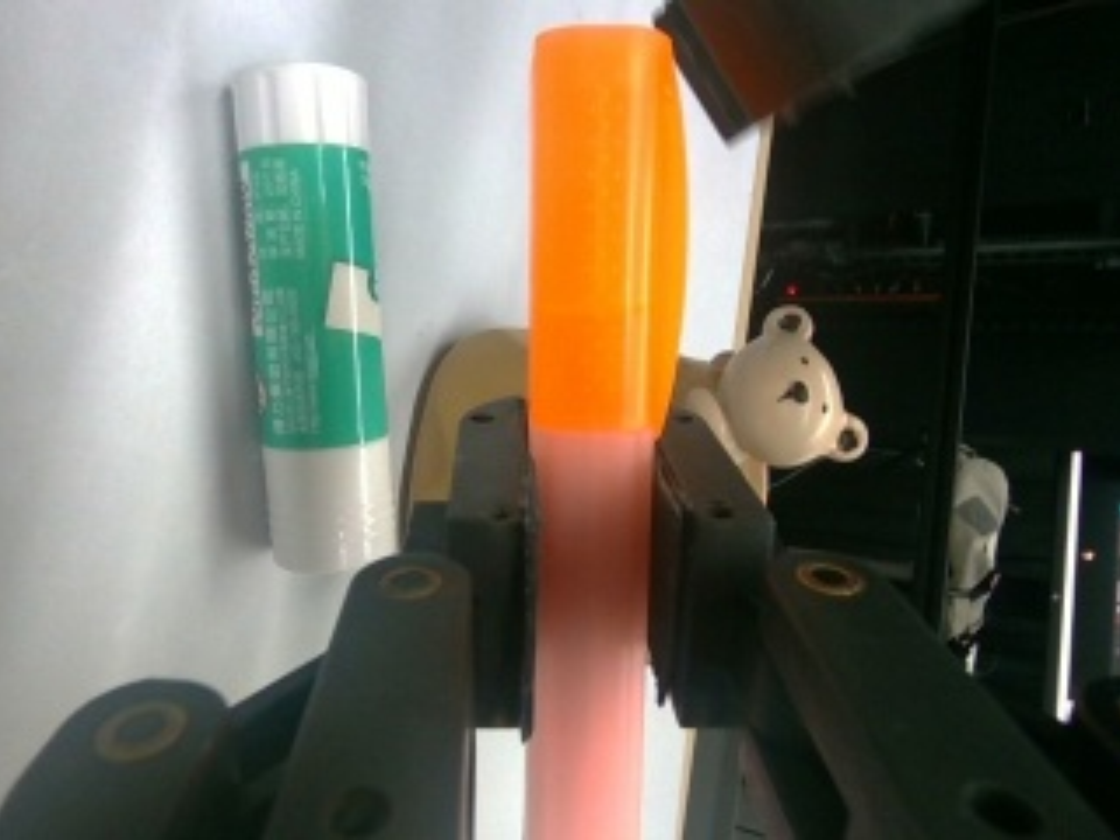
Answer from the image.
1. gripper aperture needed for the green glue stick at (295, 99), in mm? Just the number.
23
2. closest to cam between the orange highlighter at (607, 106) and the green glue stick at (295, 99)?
orange highlighter
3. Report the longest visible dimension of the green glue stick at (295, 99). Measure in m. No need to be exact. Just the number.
0.09
